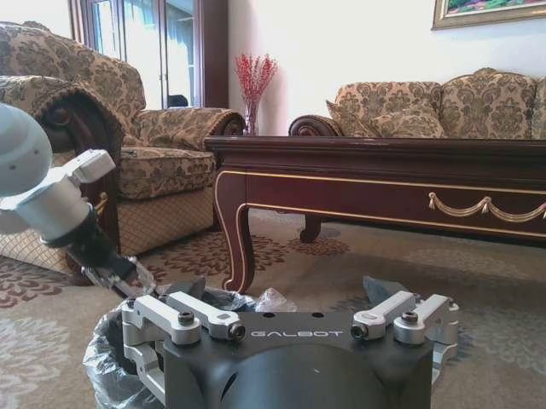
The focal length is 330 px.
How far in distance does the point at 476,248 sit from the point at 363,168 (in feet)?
3.818

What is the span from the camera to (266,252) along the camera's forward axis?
1513mm

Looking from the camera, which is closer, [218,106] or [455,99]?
[455,99]

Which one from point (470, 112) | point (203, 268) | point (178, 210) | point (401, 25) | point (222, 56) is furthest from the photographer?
point (222, 56)

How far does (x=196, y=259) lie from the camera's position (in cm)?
141.8

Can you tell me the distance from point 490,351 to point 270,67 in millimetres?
2772

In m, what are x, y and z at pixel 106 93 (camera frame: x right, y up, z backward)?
(-0.863, 0.604, -1.764)

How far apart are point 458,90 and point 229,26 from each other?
2126 millimetres

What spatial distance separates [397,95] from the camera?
7.787 ft

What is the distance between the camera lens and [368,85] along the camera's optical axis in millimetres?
2473

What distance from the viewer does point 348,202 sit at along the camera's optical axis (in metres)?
0.869

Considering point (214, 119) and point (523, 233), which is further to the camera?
point (214, 119)

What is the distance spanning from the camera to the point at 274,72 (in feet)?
10.028

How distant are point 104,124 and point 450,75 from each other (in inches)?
96.98

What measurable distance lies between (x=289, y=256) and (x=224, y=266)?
29.7 cm

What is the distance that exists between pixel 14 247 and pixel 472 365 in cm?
144.0

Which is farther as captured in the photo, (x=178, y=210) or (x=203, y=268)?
(x=178, y=210)

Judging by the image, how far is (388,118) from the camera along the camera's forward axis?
2250 millimetres

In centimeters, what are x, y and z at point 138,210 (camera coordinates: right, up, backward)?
(-50.6, -1.3, -129.9)

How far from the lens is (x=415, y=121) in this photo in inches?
85.17

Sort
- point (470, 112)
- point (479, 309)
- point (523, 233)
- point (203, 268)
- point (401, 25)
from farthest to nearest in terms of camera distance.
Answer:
point (401, 25) → point (470, 112) → point (203, 268) → point (479, 309) → point (523, 233)

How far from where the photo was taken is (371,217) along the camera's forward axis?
84.6 centimetres

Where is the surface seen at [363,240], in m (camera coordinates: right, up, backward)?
(0.488, -0.177, -1.731)
